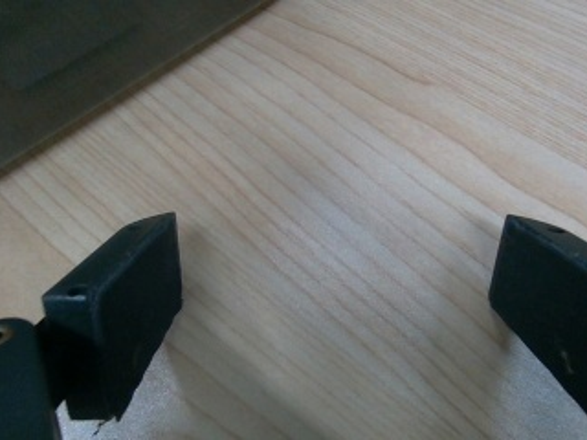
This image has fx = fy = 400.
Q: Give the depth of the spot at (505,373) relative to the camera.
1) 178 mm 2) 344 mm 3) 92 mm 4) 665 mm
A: 3
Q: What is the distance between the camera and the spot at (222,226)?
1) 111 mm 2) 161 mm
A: 1
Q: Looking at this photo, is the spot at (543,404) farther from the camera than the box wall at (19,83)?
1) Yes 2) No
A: 2
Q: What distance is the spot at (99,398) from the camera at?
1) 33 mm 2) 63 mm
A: 2
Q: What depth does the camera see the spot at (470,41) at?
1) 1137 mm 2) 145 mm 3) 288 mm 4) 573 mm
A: 2
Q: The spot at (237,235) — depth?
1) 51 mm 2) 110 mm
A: 2
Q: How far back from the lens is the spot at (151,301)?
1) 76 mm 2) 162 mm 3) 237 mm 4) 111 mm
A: 1
